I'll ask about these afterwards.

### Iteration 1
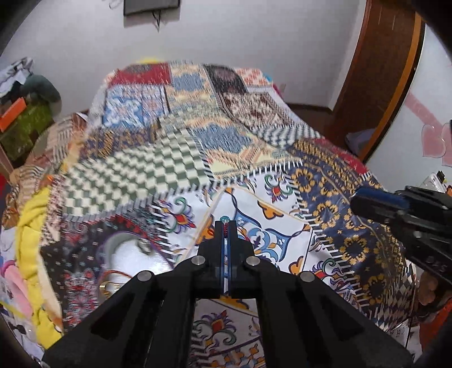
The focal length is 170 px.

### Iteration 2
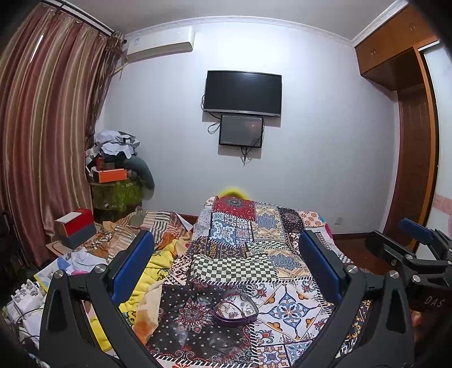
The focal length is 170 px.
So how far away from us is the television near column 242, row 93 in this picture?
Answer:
1.485 m, roughly.
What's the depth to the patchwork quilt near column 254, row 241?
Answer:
That's 0.777 m.
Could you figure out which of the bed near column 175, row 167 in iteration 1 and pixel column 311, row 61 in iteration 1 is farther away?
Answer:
Pixel column 311, row 61 in iteration 1 is farther.
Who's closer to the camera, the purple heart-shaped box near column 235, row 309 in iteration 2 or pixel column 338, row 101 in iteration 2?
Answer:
The purple heart-shaped box near column 235, row 309 in iteration 2, it seems.
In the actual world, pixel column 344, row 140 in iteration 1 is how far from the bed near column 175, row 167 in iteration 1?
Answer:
Somewhere around 1.898 m.
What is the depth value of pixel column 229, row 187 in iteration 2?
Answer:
1.743 m, roughly.
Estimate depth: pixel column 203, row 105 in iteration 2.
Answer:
Close to 1.554 m.
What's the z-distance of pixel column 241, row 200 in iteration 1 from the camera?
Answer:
That's 0.226 m.
